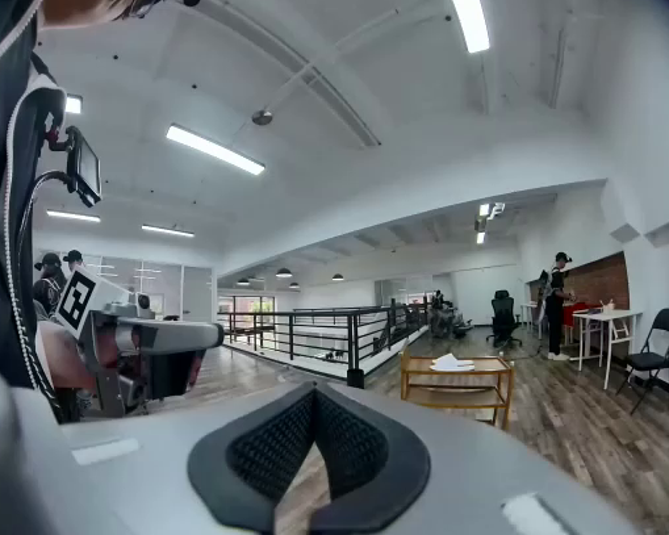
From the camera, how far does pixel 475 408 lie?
0.89 meters

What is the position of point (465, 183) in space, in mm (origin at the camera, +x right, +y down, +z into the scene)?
(1527, -991, 2028)

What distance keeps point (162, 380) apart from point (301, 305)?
22.313 ft

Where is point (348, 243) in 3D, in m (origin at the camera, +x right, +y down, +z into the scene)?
(0.434, -0.710, 5.914)

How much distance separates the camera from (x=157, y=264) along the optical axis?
4088mm

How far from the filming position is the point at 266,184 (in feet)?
12.68

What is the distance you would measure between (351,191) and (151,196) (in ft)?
14.61

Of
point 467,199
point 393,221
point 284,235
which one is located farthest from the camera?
point 284,235

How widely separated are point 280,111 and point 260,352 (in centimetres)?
436.6

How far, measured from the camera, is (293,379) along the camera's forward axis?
103.95 inches

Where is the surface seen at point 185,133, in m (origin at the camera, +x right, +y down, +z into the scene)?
(-1.462, -1.403, 1.500)

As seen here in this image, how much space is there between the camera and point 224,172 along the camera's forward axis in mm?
3307

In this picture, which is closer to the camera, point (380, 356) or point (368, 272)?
point (380, 356)

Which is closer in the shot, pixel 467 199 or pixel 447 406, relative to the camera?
pixel 447 406

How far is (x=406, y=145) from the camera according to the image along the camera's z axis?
2.52 metres

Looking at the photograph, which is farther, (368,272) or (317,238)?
(368,272)

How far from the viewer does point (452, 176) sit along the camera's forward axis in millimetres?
2128

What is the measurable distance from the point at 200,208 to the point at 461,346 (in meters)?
7.17

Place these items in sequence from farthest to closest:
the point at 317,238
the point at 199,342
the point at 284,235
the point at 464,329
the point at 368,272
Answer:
the point at 368,272, the point at 464,329, the point at 284,235, the point at 317,238, the point at 199,342

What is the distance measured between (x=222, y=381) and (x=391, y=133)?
4498mm

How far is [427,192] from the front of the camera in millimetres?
2297

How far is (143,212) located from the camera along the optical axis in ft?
12.25

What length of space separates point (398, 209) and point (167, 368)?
270.3cm
